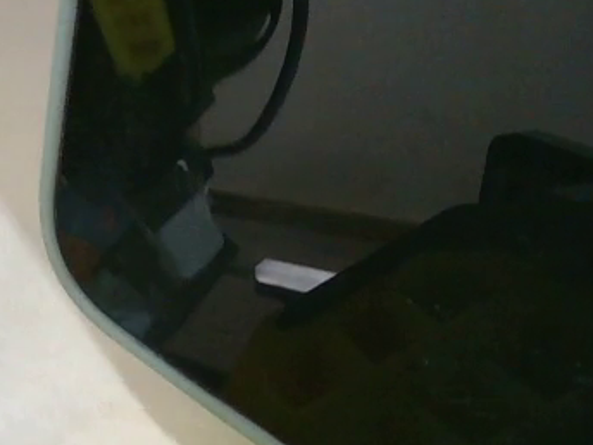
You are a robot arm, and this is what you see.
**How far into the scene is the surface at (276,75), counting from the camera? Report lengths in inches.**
2.6in

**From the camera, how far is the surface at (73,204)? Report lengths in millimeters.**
87mm

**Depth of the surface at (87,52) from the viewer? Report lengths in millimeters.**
78mm

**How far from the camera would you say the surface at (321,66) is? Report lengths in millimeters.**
64mm

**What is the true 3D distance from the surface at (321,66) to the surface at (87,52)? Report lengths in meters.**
0.030m

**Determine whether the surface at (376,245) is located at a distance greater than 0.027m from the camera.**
yes

